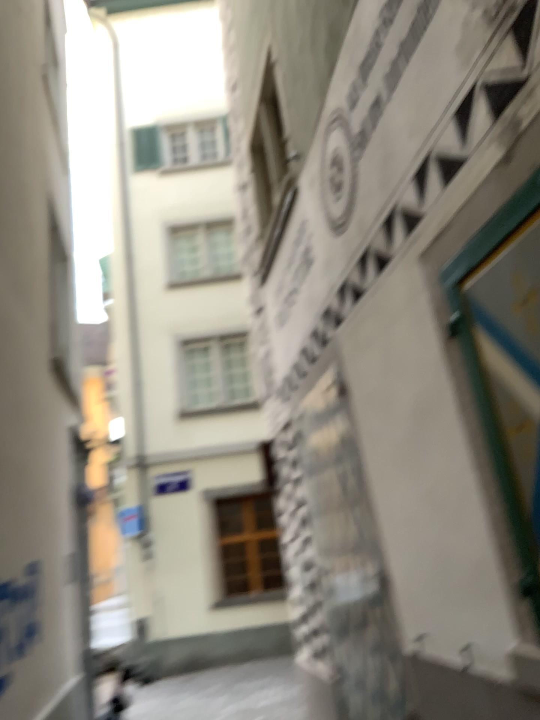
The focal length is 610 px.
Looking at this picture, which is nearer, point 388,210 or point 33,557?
point 388,210

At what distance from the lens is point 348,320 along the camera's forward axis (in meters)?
3.76

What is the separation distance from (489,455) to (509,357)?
1.40ft

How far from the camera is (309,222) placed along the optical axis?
4.32 metres

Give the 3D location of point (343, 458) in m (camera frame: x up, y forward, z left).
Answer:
(-0.66, 3.99, -0.47)

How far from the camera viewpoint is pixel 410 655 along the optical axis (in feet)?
10.5

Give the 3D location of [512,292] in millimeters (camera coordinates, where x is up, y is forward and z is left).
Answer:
(225, 2098, -828)

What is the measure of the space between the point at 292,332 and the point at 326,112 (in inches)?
68.1

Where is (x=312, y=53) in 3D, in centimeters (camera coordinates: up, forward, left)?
(200, 401, -27)

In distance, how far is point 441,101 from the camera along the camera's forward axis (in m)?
2.40

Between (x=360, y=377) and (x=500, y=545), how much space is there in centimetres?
146

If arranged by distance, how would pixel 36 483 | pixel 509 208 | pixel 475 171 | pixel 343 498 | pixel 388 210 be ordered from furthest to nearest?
pixel 36 483, pixel 343 498, pixel 388 210, pixel 475 171, pixel 509 208

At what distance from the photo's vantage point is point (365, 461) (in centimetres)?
362

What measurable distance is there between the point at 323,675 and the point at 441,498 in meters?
2.70

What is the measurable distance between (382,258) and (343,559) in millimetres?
2130

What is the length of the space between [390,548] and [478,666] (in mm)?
873

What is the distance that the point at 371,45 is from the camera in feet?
9.77

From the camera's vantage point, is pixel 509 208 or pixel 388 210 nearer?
pixel 509 208

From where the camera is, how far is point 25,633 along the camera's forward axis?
381 cm

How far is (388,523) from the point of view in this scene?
11.0 feet

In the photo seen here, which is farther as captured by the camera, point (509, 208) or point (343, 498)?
point (343, 498)

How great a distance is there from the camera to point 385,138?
2.94m

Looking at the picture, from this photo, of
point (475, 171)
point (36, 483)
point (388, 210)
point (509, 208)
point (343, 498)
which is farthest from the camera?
point (36, 483)
